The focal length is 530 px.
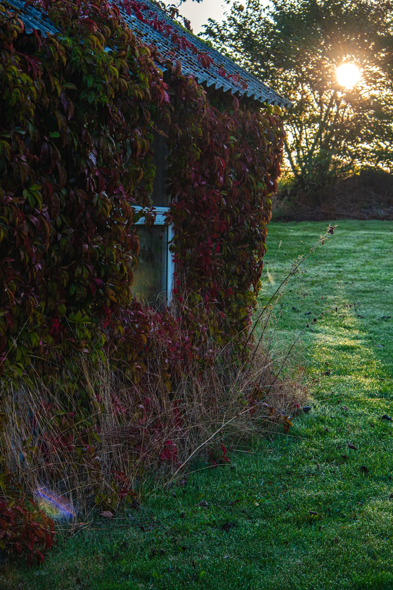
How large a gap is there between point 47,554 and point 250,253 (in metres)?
4.05

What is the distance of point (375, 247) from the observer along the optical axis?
17.8m

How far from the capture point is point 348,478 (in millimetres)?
4480

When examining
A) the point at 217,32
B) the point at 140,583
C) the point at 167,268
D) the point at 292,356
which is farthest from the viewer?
the point at 217,32

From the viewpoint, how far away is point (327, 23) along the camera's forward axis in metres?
25.8

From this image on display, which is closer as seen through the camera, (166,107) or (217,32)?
(166,107)

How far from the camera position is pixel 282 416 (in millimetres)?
5445

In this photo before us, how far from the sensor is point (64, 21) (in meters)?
3.86

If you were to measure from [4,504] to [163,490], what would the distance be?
1.29m

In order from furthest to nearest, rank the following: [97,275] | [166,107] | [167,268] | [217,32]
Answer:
[217,32], [167,268], [166,107], [97,275]

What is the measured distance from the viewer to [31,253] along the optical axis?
3535 mm

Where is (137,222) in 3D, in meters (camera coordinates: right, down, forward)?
(-0.59, -0.73, 5.37)

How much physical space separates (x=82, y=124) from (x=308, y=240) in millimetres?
16208

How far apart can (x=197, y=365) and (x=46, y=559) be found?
235 cm

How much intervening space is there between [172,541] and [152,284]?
9.16 ft

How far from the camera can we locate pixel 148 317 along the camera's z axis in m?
4.90

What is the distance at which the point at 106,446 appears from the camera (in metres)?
4.02

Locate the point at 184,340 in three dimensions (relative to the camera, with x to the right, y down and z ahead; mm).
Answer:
(-118, 443, 5238)

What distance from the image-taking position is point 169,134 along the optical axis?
210 inches

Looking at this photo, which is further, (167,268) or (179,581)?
(167,268)

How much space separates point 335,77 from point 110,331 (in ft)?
84.6

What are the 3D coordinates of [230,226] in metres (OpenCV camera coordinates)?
(0.38, -0.78, 6.03)

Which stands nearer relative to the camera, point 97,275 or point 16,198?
point 16,198
